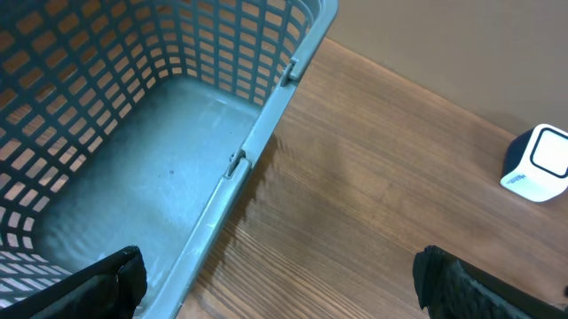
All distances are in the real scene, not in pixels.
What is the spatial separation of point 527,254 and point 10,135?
79.4 centimetres

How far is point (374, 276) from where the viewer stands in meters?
0.455

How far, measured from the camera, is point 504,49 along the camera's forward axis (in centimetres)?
53.2

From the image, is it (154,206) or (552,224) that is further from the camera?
(552,224)

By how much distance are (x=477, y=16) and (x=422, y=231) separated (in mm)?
401

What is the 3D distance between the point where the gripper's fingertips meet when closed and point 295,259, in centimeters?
37.7

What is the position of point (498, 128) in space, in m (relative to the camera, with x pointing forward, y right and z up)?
(0.647, 0.485, 0.073)

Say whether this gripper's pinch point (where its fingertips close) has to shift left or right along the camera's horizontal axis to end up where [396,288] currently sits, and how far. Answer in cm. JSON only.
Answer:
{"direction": "right", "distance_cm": 17.7}

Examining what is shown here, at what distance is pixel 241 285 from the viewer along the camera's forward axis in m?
0.422

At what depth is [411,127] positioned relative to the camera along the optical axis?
0.613 metres

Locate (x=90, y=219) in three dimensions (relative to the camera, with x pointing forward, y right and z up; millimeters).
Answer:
(426, -290, -89)

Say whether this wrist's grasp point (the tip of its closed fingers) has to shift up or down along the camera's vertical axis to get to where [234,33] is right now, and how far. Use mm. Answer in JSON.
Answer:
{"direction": "up", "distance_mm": 222}

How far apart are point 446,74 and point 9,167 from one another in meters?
0.768

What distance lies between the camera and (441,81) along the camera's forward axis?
0.643m

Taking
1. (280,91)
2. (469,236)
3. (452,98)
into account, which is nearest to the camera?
(280,91)

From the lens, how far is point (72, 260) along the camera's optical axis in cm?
39.8

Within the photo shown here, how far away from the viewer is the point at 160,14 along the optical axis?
43.2 centimetres

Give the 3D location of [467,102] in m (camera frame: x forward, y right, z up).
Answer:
(0.649, 0.414, 0.131)

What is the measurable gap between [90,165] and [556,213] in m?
0.858

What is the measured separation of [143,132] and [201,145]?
0.337 ft

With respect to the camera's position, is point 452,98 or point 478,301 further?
point 452,98

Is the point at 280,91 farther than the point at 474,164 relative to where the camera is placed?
No

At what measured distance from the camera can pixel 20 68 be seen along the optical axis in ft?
0.992

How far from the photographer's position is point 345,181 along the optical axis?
0.529m

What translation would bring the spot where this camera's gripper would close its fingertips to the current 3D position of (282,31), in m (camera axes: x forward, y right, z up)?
(0.287, -0.002, 0.205)

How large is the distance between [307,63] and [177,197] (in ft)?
1.040

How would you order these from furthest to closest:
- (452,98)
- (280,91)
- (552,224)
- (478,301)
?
(452,98) → (552,224) → (280,91) → (478,301)
